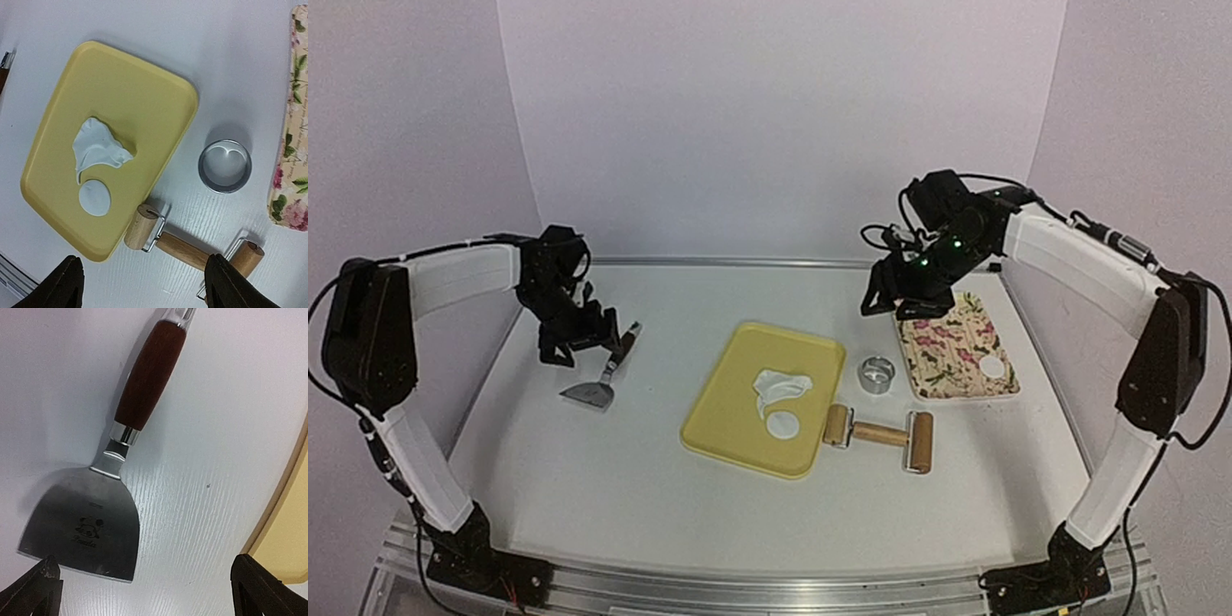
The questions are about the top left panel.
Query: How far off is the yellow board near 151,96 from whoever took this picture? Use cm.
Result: The camera is separated from the yellow board near 151,96 by 28.9 cm.
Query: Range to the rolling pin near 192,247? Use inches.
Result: Looking through the camera, the rolling pin near 192,247 is about 10.4 in away.
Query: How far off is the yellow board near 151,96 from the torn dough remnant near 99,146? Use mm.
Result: Straight-line distance, the torn dough remnant near 99,146 to the yellow board near 151,96: 99 mm.
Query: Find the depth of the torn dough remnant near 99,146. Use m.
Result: From where the picture was taken, the torn dough remnant near 99,146 is about 0.304 m away.
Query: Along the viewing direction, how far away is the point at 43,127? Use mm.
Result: Looking through the camera, the point at 43,127 is about 347 mm away.
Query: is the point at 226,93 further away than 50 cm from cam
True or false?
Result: False
